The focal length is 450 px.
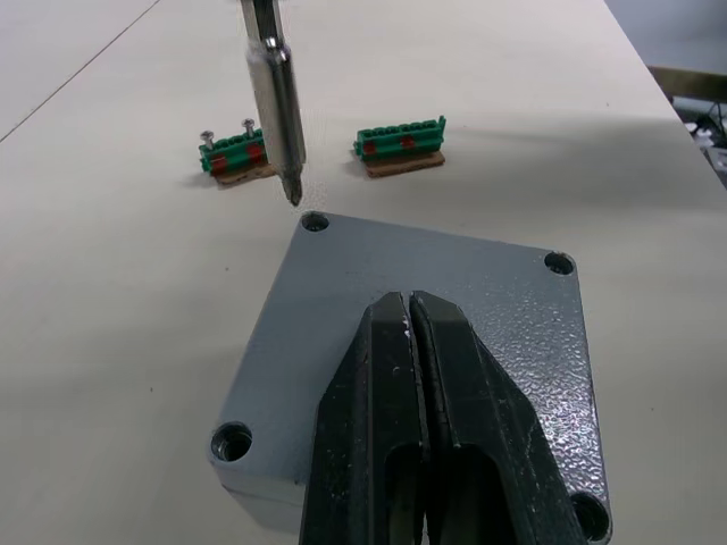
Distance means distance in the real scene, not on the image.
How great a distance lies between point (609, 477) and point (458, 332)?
0.070 metres

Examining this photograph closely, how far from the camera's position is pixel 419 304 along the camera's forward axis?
0.097 metres

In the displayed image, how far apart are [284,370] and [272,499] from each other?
25 mm

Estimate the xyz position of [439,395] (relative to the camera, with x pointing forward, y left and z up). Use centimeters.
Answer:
(6.6, -1.1, -1.8)

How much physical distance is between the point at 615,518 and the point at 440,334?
0.239ft

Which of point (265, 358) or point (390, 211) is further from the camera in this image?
point (390, 211)

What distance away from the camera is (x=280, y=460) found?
79 millimetres

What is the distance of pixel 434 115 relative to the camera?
24.2cm

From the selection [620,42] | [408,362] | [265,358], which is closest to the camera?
[408,362]

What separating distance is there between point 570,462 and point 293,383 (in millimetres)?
54

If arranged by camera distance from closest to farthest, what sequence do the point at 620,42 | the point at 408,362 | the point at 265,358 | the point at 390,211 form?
the point at 408,362 → the point at 265,358 → the point at 390,211 → the point at 620,42

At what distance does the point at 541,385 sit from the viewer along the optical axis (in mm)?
91

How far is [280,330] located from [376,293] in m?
0.025

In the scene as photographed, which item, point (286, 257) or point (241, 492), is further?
point (286, 257)

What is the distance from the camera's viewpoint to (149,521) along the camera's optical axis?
104 millimetres

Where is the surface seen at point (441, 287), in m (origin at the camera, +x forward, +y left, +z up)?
(0.110, -0.019, -0.004)

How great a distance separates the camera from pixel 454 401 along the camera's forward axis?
2.53 inches

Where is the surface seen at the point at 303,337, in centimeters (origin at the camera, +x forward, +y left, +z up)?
(9.9, 1.3, -1.4)

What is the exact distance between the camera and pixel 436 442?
0.204 feet

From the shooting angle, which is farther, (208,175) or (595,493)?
(208,175)

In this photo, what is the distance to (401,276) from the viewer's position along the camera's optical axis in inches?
4.42

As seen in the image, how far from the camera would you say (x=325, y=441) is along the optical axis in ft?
0.217

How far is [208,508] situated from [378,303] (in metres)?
0.065
